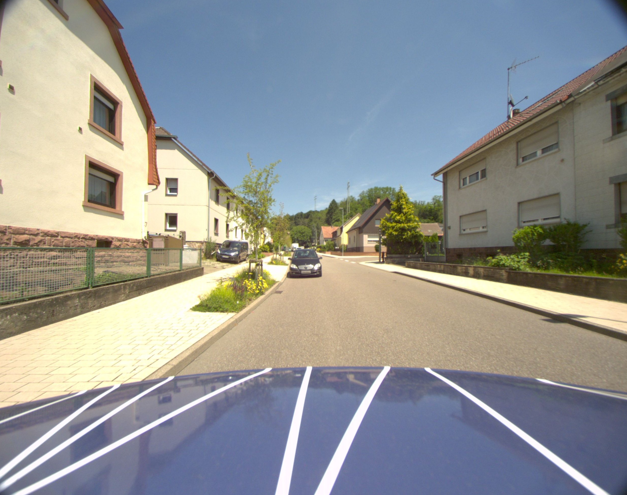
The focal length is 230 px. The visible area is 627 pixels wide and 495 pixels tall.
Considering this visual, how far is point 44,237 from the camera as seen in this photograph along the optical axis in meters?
6.34

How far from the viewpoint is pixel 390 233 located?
19.7m

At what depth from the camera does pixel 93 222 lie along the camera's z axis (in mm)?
7976

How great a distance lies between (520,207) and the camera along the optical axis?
11.7 meters

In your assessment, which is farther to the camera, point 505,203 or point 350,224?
point 350,224

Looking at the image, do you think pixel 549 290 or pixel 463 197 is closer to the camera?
pixel 549 290

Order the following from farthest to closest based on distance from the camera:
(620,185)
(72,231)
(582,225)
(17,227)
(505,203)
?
(505,203)
(582,225)
(620,185)
(72,231)
(17,227)

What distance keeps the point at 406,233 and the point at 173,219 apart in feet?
63.8

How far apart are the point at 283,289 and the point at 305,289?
3.21ft

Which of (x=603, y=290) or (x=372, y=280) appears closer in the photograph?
(x=603, y=290)

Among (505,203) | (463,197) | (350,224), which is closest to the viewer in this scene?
(505,203)

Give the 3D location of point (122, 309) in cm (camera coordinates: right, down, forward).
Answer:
(-473, 154, 557)

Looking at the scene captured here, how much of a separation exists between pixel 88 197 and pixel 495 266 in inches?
629

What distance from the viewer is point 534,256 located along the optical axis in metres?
8.94

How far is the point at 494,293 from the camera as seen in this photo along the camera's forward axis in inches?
294

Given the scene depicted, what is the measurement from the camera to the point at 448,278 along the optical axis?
36.3 feet

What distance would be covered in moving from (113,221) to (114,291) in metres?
4.82

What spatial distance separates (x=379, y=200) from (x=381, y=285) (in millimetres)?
35603

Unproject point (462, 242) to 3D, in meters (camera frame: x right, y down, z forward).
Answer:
(9.97, -0.30, 15.57)

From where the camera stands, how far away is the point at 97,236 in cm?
812

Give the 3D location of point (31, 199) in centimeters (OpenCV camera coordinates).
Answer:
(-754, -128, 606)

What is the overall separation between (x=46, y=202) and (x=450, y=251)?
66.7ft

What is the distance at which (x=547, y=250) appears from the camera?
9768 millimetres
